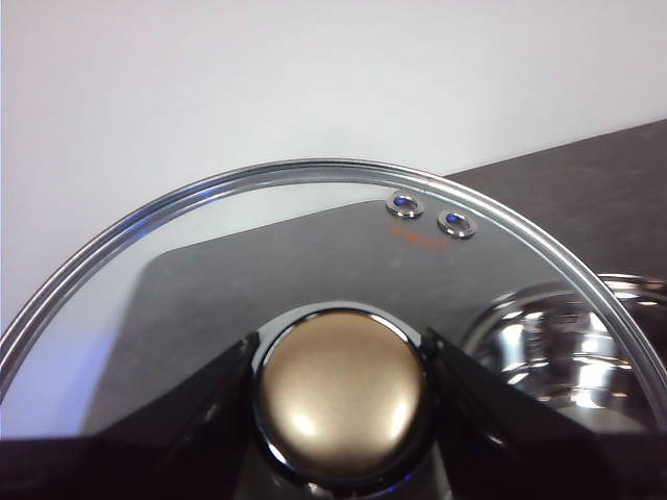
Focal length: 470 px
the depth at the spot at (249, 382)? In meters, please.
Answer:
That's 0.111 meters.
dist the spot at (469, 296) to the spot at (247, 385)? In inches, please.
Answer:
Just about 20.1 inches.
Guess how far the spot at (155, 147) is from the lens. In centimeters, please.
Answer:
Looks like 73.7 centimeters.
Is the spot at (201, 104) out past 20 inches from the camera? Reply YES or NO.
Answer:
YES
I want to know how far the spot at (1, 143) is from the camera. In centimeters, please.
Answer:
The camera is 69.0 centimeters from the spot at (1, 143).
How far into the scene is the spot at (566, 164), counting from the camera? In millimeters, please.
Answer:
Around 815 millimeters.
